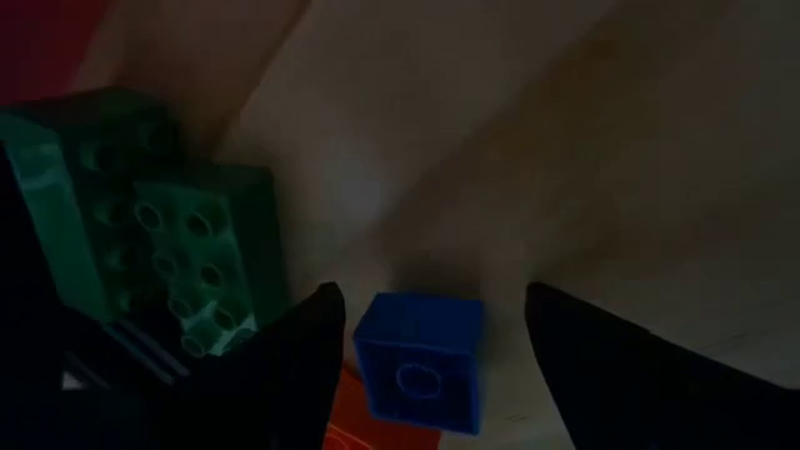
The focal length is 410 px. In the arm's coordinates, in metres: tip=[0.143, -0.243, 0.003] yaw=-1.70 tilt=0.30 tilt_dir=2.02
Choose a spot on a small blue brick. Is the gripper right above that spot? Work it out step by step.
Small blue brick: at (418, 333)
Where the gripper would land: (445, 279)
Error right in the image ≈ -0.006 m
Error up in the image ≈ -0.010 m
Image right, in the arm's axes = (cos(yaw), sin(yaw)) = (cos(-1.70), sin(-1.70)) = (-0.129, -0.992)
Image up, in the arm's axes = (-sin(yaw), cos(yaw)) = (0.992, -0.129)
Move = error right · image right + error up · image up = -0.006 · (-0.129, -0.992) + (-0.010) · (0.992, -0.129) = (-0.009, 0.007) m
Goal = tip + move = (0.143, -0.243) + (-0.009, 0.007) = (0.134, -0.236) m
Length of the move = √((-0.009)² + 0.007²) = 0.011 m
Lined up (within 0.02 m)? 0.011 < 0.02, so yes
